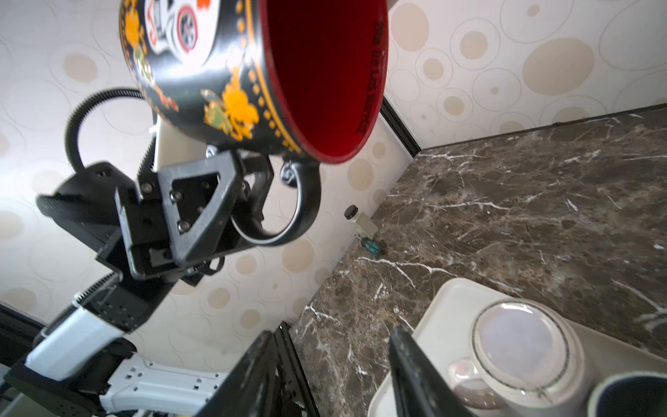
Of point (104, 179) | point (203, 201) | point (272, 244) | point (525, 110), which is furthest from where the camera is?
point (525, 110)

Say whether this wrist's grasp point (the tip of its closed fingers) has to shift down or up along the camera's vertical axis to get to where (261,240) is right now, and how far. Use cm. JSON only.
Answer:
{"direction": "up", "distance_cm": 3.1}

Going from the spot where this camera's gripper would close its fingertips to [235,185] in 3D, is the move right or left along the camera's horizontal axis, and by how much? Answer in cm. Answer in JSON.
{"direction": "left", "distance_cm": 5.7}

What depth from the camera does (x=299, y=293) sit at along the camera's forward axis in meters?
0.762

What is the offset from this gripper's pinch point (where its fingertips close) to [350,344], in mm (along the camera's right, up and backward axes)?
(37, -223, -397)

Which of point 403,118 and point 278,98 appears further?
point 403,118

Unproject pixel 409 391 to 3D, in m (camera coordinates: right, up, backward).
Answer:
(0.024, -0.054, -0.073)

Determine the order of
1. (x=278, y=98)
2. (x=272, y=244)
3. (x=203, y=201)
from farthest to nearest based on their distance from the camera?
(x=203, y=201), (x=272, y=244), (x=278, y=98)

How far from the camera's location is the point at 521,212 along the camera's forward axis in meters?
0.413

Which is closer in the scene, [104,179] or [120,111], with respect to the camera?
[104,179]

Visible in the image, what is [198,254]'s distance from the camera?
161 mm

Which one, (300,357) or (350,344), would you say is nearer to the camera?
(350,344)

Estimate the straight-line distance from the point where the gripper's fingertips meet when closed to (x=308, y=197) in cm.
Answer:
6.3

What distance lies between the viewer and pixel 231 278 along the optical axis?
68.1 cm

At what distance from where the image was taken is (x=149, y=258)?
162 millimetres

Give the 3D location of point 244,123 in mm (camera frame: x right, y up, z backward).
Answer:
(-40, 35, -105)

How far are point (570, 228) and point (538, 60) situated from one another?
1.062ft

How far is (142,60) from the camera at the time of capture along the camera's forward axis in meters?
0.117

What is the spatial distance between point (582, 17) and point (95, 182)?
0.690 metres

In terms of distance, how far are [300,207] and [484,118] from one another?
68.1cm

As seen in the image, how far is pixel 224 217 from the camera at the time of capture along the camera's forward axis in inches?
5.91

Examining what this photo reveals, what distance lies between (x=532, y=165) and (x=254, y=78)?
22.13 inches

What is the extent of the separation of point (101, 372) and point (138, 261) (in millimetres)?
323

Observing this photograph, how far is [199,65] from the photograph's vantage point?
0.098 m

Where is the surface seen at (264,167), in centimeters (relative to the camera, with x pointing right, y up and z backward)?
(-4.3, 2.3, -14.6)

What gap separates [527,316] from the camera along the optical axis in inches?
8.34

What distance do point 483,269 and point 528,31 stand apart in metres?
0.422
